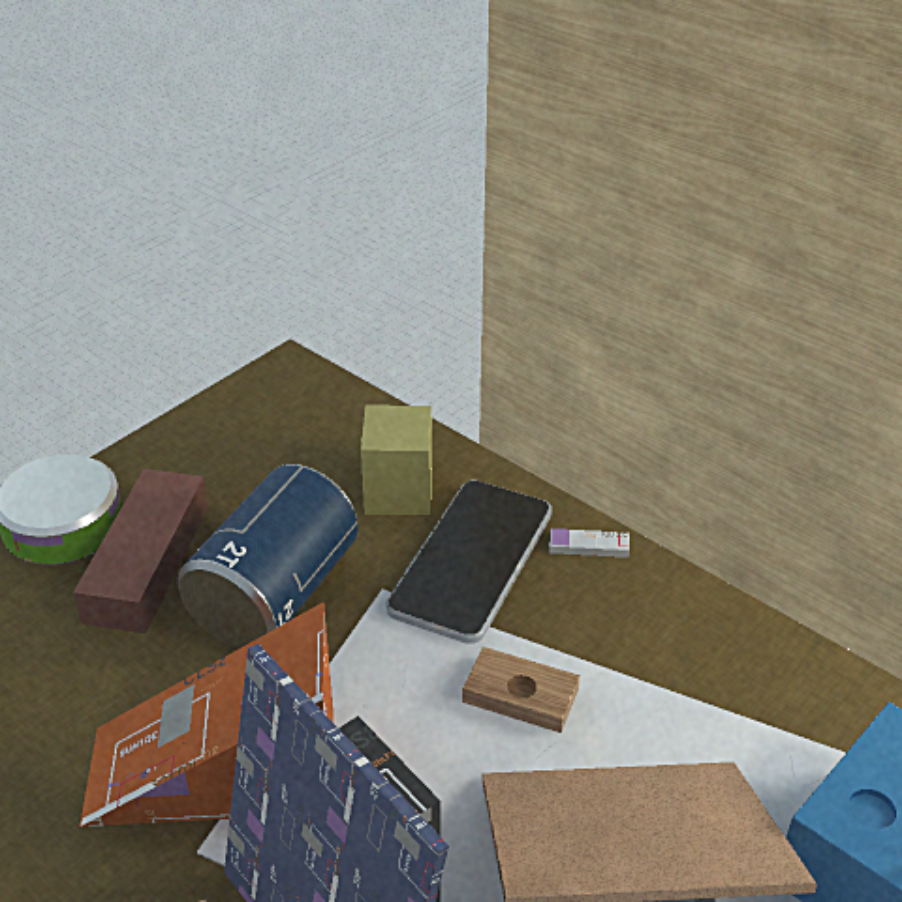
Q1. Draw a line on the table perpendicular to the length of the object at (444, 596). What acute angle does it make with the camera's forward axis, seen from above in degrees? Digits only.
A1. 66

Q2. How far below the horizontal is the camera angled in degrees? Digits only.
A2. 40

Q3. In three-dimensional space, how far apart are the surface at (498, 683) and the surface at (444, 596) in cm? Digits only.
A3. 8

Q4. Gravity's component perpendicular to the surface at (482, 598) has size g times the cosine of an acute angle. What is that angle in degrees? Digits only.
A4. 0

